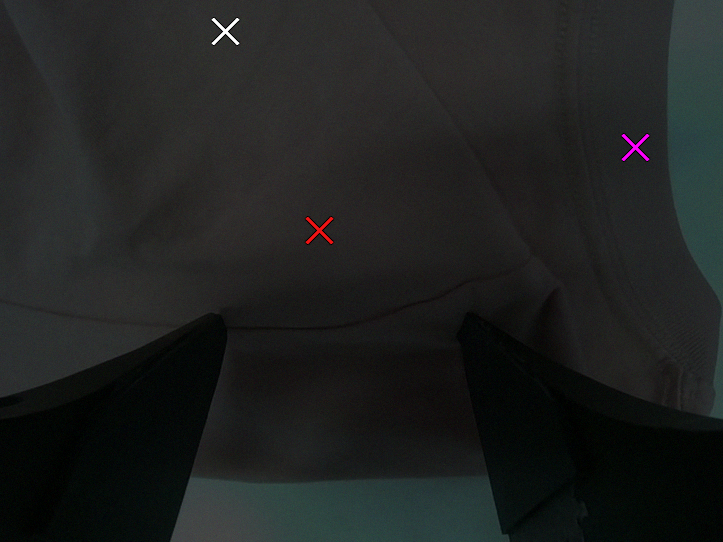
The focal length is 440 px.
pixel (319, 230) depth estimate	13.6 cm
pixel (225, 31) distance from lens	12.5 cm
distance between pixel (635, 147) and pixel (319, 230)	9.6 cm
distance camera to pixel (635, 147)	12.8 cm
